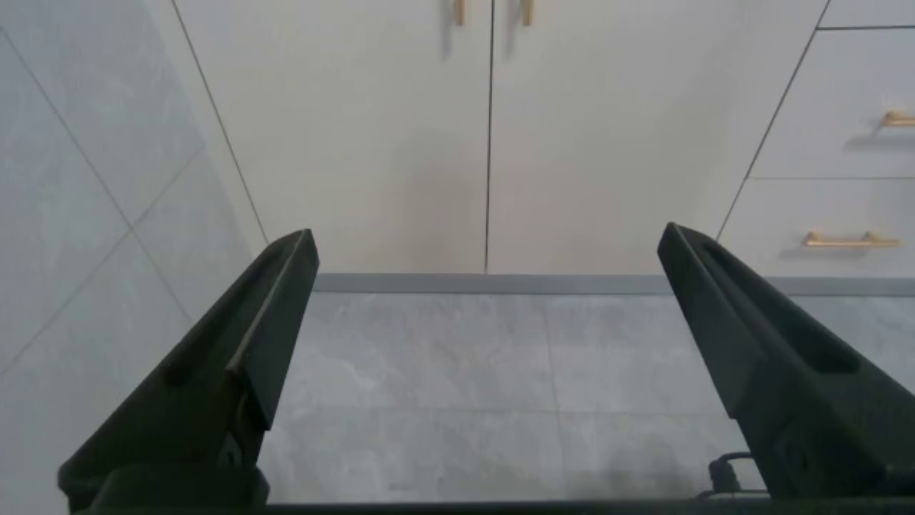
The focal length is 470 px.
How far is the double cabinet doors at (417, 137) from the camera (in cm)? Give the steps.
Actual size ≈ 81.9 cm
Opposite edges: (229, 137), (761, 137)
Size in the image = 761 - 229 = 532 px
Distance from the camera = focal length · actual size / size in the image = 470 · 81.9 / 532 = 72.4 cm
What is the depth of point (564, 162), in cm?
73.6
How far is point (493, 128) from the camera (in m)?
0.699
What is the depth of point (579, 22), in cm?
59.0
